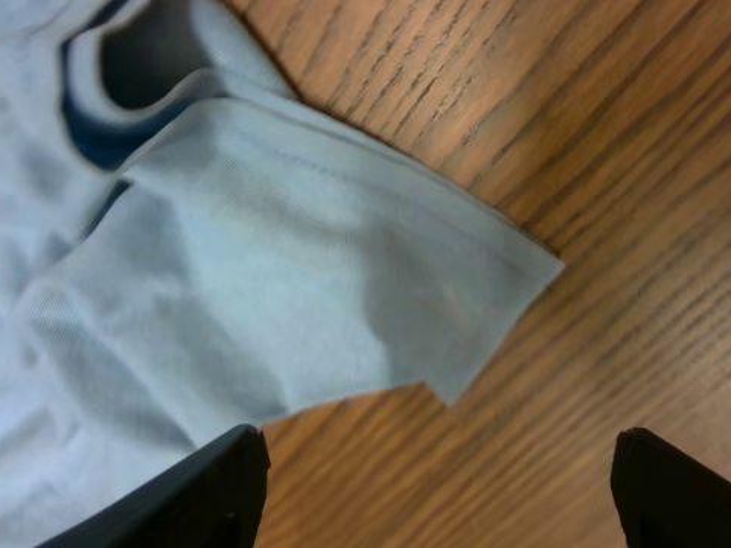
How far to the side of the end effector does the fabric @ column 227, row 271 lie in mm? left: 69
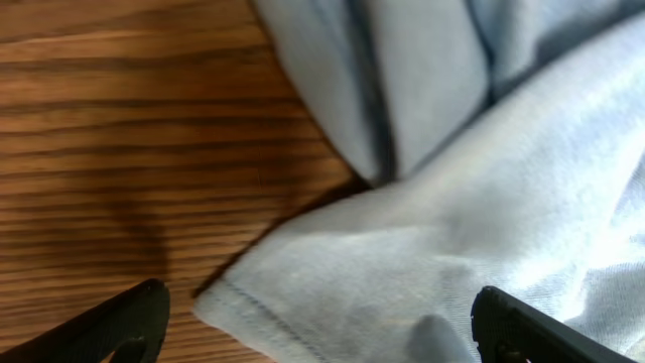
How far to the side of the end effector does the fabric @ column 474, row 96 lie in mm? right: 44
